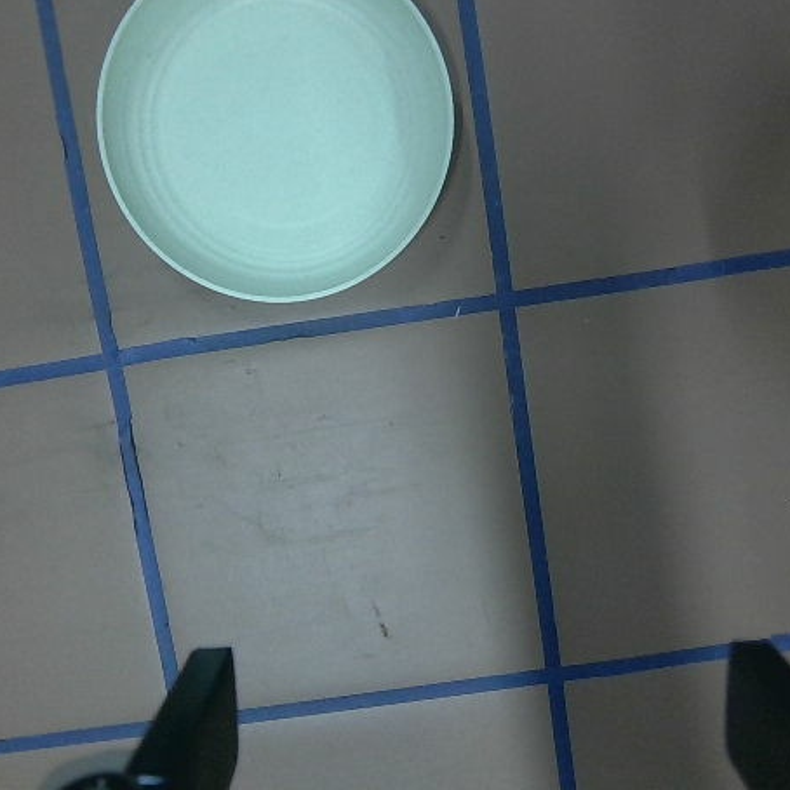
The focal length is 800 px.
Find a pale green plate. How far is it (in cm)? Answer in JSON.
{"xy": [275, 112], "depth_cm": 47.0}
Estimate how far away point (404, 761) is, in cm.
52.0
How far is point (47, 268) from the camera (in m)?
0.48
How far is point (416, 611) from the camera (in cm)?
50.9
